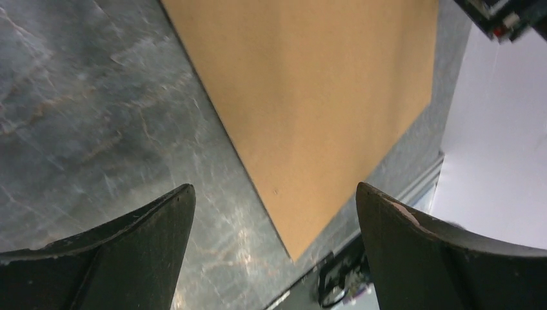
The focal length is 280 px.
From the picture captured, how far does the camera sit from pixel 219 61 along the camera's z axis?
0.155m

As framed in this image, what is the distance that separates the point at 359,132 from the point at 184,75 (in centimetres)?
20.1

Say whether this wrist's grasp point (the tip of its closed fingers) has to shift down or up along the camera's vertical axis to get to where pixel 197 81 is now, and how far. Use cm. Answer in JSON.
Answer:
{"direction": "up", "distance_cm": 5.9}

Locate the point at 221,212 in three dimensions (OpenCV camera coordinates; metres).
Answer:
(-0.040, 0.039, 0.196)

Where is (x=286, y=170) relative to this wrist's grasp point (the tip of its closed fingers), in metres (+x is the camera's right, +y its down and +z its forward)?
(0.009, -0.006, 0.080)

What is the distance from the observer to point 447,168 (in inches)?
22.82

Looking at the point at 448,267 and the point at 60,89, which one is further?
the point at 60,89

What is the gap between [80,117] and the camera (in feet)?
0.395

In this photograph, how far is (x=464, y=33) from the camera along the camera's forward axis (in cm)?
42.7

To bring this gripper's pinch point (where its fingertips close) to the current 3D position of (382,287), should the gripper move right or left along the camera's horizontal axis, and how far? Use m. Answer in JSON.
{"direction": "right", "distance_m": 0.044}

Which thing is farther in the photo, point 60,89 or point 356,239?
point 356,239

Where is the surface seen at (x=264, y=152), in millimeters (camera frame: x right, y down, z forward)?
(-10, -3, 204)

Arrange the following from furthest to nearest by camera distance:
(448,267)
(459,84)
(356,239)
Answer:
(459,84)
(356,239)
(448,267)

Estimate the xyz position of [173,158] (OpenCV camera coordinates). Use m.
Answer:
(-0.059, 0.001, 0.157)

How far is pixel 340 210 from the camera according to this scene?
0.324 meters

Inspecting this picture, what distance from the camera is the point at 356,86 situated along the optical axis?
0.860 ft

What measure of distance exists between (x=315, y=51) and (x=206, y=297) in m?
0.204

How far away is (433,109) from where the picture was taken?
0.440m

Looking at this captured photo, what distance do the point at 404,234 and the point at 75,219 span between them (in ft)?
0.475

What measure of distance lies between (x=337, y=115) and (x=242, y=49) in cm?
12.2

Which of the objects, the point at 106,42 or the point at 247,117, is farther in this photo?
the point at 247,117

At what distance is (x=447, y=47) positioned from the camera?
396 mm

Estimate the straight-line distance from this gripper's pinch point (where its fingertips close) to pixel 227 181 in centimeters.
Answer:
5.3

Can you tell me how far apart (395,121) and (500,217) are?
380 millimetres

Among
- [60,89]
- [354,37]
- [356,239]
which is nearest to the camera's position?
[60,89]

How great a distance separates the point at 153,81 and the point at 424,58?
0.336m

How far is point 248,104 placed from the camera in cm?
17.9
